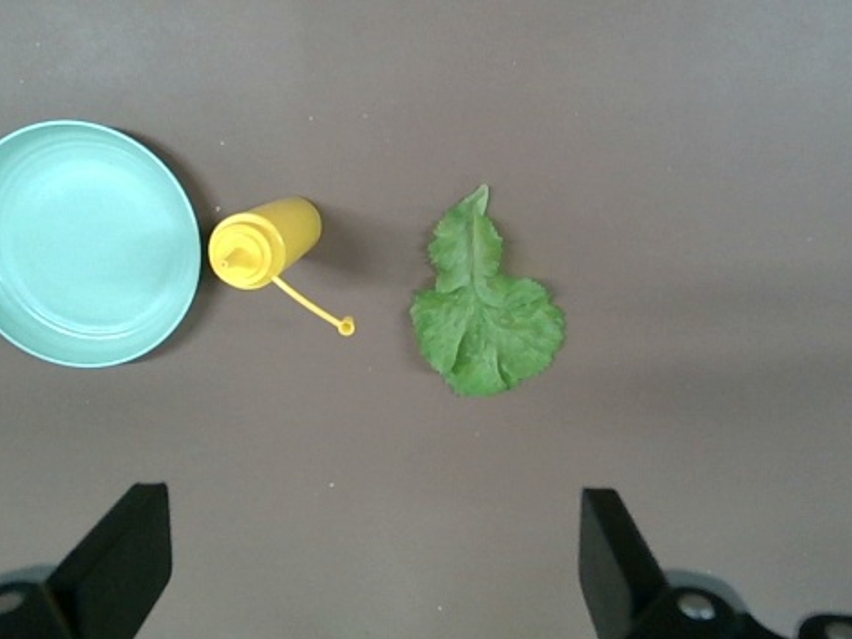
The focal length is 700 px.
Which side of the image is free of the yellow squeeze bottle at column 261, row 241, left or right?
Right.
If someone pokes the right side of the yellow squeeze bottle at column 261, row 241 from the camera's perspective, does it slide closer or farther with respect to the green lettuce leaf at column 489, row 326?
Farther.
